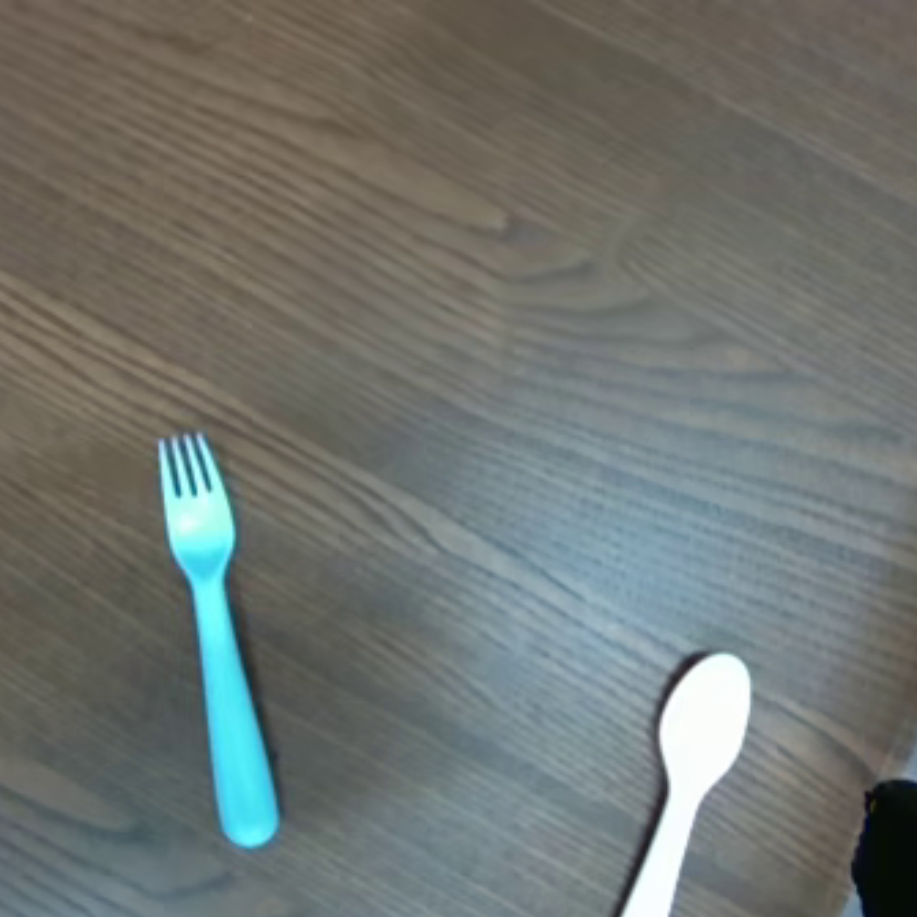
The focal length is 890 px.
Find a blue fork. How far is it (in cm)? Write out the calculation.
Position in the image: (198, 507)
Edges: (186, 435), (249, 846)
Size in pixels = √((249 - 186)² + (846 - 435)²) = 416 px
Physical size ≈ 15.9 cm
Depth = focal length · physical size / size in pixels = 890 · 15.9 / 416 = 34.0 cm
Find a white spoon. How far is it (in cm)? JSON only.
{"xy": [704, 721], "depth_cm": 34.6}
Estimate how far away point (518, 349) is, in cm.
36.3
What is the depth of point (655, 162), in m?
0.373
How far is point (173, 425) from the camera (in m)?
0.354
